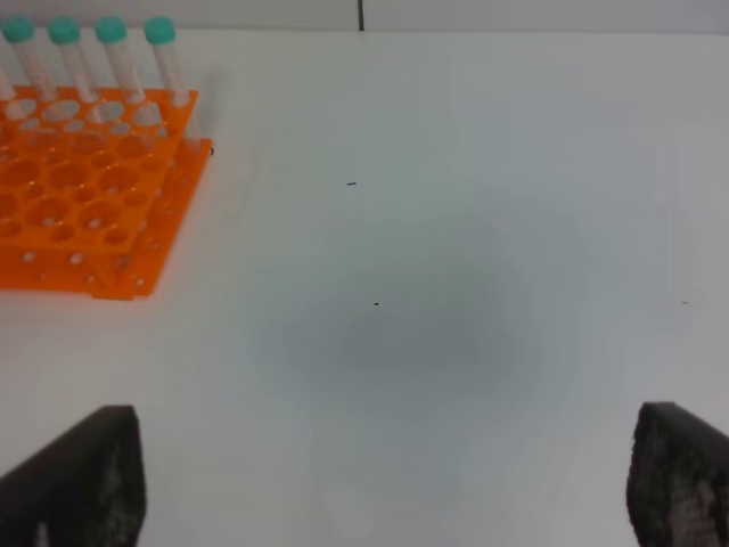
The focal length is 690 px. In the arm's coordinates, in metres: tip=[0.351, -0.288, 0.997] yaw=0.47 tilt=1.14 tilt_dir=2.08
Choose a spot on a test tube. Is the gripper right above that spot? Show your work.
Test tube: at (157, 29)
Going straight down, the gripper lands: below the image
Error right in the image ≈ -0.144 m
Error up in the image ≈ 0.390 m
Image right, in the arm's axes = (cos(yaw), sin(yaw)) = (cos(0.47), sin(0.47)) = (0.892, 0.453)
Image up, in the arm's axes = (-sin(yaw), cos(yaw)) = (-0.453, 0.892)
Move = error right · image right + error up · image up = -0.144 · (0.892, 0.453) + 0.390 · (-0.453, 0.892) = (-0.305, 0.283) m
Goal = tip + move = (0.351, -0.288) + (-0.305, 0.283) = (0.046, -0.005) m
Length of the move = √((-0.305)² + 0.283²) = 0.416 m
Lined up (within 0.02 m)? 0.416 ≥ 0.02, so no
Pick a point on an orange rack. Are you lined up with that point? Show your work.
Orange rack: at (99, 177)
Going straight down, the gripper lands: below the image
Error right in the image ≈ -0.189 m
Error up in the image ≈ 0.317 m
Image right, in the arm's axes = (cos(yaw), sin(yaw)) = (cos(0.47), sin(0.47)) = (0.892, 0.453)
Image up, in the arm's axes = (-sin(yaw), cos(yaw)) = (-0.453, 0.892)
Move = error right · image right + error up · image up = -0.189 · (0.892, 0.453) + 0.317 · (-0.453, 0.892) = (-0.312, 0.197) m
Goal = tip + move = (0.351, -0.288) + (-0.312, 0.197) = (0.039, -0.091) m
Length of the move = √((-0.312)² + 0.197²) = 0.369 m
Lined up (within 0.02 m)? 0.369 ≥ 0.02, so no
